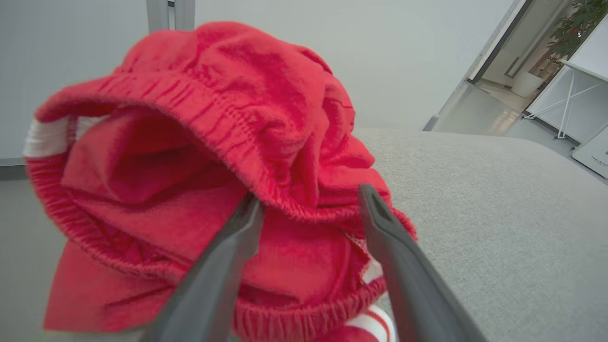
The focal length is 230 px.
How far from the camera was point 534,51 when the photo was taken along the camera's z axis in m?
3.314

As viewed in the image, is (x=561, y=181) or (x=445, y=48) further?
(x=445, y=48)

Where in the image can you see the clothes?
(189,143)

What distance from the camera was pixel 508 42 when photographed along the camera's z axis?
3.029 metres

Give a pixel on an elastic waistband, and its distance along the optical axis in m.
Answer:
(228, 138), 0.080 m

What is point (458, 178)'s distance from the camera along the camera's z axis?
1.043ft

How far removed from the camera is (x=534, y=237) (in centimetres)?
25.7

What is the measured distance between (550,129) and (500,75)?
1.269 meters

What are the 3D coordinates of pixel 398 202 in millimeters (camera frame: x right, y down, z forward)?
(99, 33, 241)

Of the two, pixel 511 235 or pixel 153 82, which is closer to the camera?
pixel 153 82

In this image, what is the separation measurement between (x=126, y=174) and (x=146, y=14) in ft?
1.554

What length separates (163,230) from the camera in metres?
0.098

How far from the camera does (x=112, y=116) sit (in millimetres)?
86

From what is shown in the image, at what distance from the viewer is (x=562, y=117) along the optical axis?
8.174 ft

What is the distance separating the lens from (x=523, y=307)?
182 millimetres

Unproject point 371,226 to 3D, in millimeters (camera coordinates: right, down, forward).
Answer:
(25, 20, 85)

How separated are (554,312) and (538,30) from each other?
184.64 inches

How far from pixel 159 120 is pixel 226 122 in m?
0.028

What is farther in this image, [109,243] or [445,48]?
[445,48]
